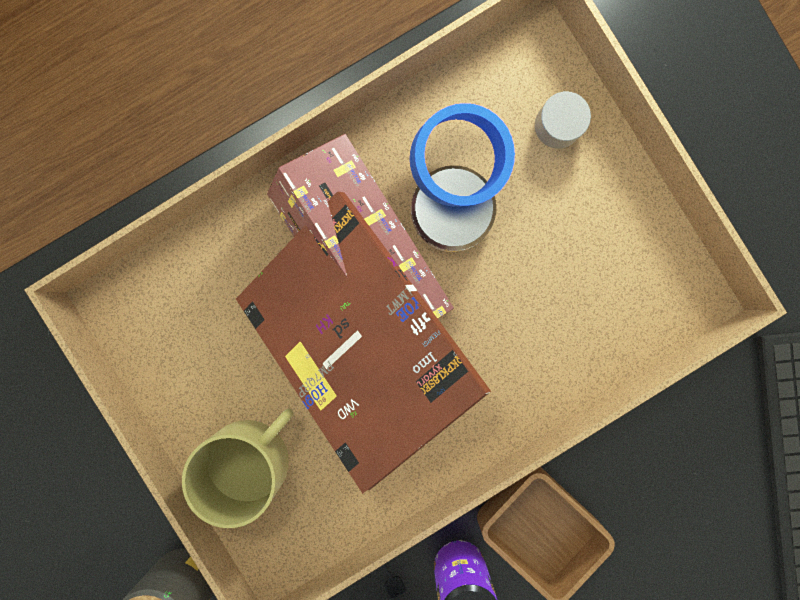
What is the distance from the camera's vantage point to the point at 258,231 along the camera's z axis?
81.2cm

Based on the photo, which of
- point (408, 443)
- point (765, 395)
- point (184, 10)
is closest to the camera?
point (408, 443)

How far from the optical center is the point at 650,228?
0.812 meters

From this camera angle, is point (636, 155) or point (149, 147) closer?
point (636, 155)

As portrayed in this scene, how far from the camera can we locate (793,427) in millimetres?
798

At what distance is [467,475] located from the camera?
2.664 ft

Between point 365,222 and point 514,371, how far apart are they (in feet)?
0.754

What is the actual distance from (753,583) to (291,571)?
1.578ft

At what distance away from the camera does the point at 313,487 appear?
0.812 m

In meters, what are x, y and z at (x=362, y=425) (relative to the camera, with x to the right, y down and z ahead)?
(-0.034, 0.114, 0.711)

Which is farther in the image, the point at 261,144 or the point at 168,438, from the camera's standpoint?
the point at 168,438

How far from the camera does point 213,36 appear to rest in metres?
1.580

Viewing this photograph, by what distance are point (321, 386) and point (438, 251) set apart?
191mm

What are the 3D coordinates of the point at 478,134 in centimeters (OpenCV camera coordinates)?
(8.1, -17.2, 81.1)

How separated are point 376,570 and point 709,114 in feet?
1.929

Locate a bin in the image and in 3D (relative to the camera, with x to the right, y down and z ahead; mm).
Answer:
(545,534), at (151, 243, 812)

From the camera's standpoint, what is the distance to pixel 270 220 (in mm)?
812

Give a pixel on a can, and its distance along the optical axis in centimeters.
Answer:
(453, 220), 77.7 centimeters

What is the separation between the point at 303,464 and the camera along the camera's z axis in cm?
81.2
